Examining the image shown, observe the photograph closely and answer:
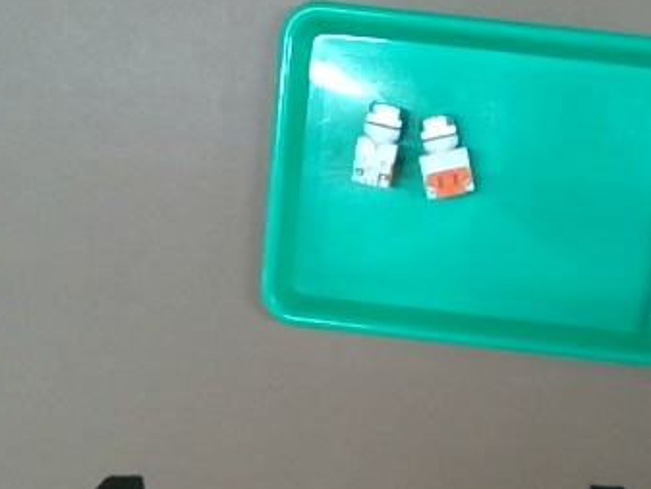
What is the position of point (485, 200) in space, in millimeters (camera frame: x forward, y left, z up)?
(592, -129, 36)

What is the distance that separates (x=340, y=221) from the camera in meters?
0.613

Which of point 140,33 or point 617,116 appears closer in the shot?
point 617,116

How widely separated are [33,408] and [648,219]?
0.542 meters

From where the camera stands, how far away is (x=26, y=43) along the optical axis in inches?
24.66

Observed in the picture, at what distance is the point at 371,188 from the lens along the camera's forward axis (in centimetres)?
60.5

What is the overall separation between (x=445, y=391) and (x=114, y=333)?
282 mm

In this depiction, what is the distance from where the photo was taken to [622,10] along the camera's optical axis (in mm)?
553

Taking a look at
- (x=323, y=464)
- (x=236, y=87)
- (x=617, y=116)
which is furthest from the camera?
(x=323, y=464)

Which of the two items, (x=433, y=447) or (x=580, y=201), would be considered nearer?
(x=580, y=201)

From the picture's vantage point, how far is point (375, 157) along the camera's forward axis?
56.5cm

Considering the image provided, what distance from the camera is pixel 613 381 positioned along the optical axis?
59.9 cm

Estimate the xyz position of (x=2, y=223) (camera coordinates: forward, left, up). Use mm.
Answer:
(653, 265, 18)

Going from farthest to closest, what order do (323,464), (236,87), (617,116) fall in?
1. (323,464)
2. (236,87)
3. (617,116)

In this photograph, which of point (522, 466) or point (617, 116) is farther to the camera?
point (522, 466)

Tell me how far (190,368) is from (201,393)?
2.4 centimetres

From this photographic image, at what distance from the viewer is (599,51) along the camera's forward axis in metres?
0.548

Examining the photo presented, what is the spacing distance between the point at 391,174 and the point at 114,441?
337mm

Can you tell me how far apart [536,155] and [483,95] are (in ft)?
0.206

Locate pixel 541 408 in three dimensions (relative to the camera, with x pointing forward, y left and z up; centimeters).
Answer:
(61.1, -18.1, -13.8)

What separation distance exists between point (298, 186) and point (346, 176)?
1.56 inches

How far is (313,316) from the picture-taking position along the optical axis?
1.993ft

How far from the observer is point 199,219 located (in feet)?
2.063
